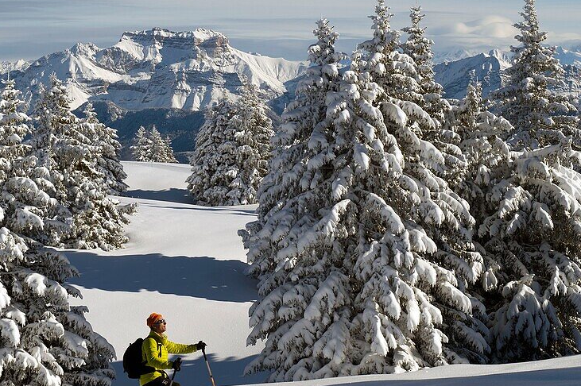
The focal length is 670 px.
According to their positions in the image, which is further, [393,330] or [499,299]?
[499,299]

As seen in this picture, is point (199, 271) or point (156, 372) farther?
point (199, 271)

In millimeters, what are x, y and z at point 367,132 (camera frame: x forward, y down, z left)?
(16663, -1512, -1917)

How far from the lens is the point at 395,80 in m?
19.5

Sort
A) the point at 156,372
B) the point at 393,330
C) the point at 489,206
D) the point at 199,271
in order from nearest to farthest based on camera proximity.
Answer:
1. the point at 156,372
2. the point at 393,330
3. the point at 489,206
4. the point at 199,271

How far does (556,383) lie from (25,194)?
12997 millimetres

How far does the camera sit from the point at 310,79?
17.6m

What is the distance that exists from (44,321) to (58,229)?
2307 millimetres

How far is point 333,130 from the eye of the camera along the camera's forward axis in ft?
57.5

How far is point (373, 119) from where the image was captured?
1704 centimetres

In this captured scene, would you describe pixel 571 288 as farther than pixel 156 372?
Yes

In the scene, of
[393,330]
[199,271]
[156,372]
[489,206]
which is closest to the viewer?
[156,372]

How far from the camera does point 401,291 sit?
16.5 m

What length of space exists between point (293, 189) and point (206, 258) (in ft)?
51.4

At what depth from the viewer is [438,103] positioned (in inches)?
833

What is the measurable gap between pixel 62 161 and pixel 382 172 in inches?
860

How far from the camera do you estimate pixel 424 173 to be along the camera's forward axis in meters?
17.9

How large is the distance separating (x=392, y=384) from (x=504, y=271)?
8.91 metres

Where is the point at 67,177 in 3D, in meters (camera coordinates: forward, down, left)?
(34.15, -0.80, 11.46)

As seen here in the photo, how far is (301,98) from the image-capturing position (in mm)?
18081

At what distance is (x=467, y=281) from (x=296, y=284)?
5421mm

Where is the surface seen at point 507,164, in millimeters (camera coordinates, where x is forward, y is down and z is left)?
(19899, -859, -6426)

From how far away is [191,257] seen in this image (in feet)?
107
